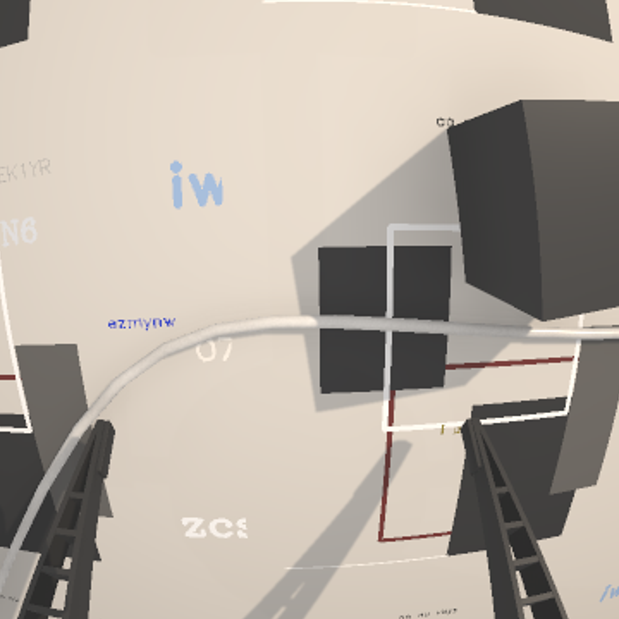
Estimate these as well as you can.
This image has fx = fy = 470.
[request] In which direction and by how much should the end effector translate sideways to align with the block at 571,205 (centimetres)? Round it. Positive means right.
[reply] +6
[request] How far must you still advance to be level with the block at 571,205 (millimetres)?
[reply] 11
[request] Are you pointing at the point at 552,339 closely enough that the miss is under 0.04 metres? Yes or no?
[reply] no
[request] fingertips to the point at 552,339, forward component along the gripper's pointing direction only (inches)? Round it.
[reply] 1
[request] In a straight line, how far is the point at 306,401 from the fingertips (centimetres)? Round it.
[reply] 2
